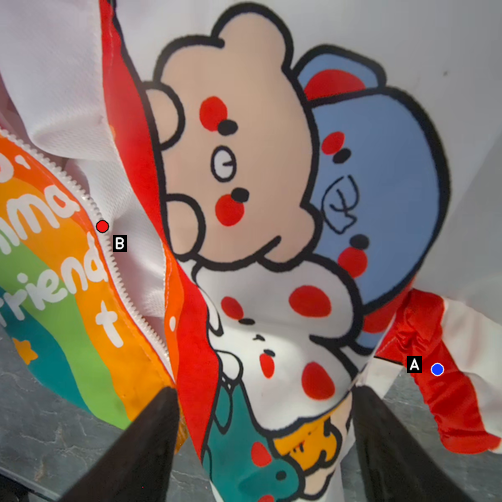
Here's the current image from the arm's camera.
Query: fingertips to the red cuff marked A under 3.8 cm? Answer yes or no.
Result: No
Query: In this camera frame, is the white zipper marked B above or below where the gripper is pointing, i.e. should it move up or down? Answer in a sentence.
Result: The gripper should go up.
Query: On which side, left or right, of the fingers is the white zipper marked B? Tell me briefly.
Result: Left, judging by the image.
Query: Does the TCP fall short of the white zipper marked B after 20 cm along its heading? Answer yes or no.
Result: No
